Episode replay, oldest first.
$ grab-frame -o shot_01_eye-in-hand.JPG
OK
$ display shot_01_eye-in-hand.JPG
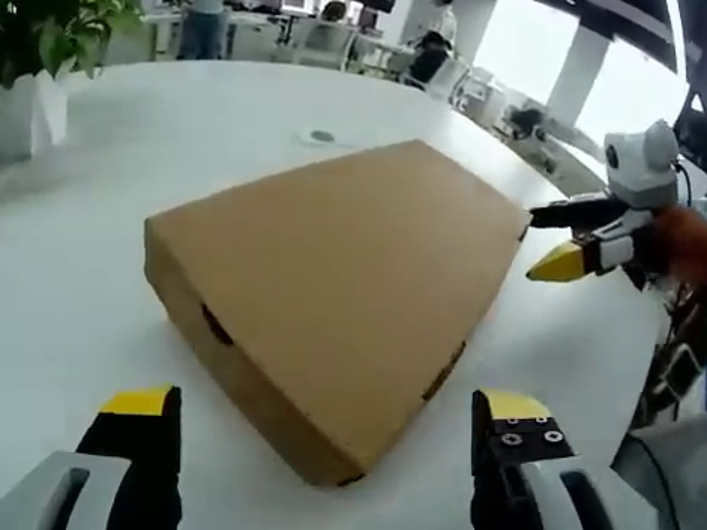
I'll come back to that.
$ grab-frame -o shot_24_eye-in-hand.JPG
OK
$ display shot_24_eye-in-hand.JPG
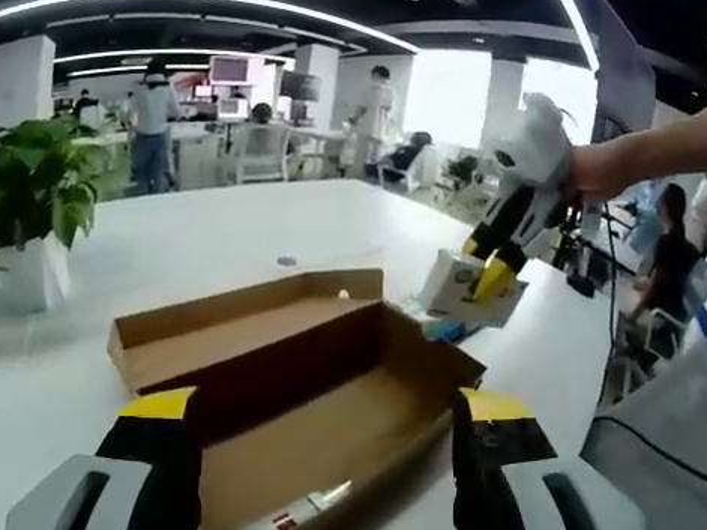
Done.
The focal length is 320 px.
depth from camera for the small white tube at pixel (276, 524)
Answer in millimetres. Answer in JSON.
{"estimate_mm": 178}

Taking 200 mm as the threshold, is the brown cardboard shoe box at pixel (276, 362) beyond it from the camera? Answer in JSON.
{"estimate": true}

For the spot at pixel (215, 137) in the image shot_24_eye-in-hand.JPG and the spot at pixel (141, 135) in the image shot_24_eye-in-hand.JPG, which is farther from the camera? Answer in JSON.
{"estimate": "spot at pixel (215, 137) in the image shot_24_eye-in-hand.JPG"}

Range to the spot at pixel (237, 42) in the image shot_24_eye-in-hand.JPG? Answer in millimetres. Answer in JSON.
{"estimate_mm": 5304}

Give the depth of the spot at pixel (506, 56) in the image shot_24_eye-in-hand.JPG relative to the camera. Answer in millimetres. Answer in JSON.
{"estimate_mm": 3994}

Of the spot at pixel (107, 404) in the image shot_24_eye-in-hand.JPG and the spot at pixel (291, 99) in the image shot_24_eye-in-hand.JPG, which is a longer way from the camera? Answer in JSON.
{"estimate": "spot at pixel (291, 99) in the image shot_24_eye-in-hand.JPG"}

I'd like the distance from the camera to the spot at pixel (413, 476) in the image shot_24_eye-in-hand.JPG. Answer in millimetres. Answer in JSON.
{"estimate_mm": 262}

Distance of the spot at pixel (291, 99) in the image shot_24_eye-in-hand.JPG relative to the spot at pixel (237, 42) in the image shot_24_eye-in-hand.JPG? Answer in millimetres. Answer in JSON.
{"estimate_mm": 3705}

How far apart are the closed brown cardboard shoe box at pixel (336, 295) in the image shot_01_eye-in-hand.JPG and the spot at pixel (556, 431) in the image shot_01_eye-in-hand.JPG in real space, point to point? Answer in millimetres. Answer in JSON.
{"estimate_mm": 108}

